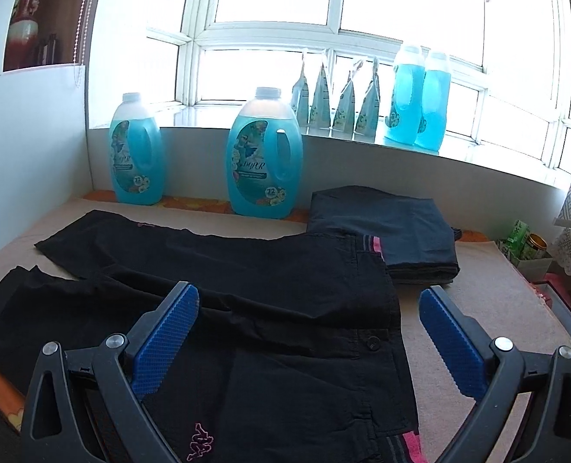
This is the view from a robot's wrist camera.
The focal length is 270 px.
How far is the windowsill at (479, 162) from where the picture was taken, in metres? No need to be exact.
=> 0.55 metres.
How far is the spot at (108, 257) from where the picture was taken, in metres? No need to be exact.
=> 0.37 metres.
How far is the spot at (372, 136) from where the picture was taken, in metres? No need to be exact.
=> 0.66 metres.
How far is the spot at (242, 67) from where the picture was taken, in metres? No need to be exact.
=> 0.99 metres.
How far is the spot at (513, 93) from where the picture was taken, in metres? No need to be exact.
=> 0.89 metres.
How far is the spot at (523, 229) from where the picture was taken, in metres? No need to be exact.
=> 0.51 metres.
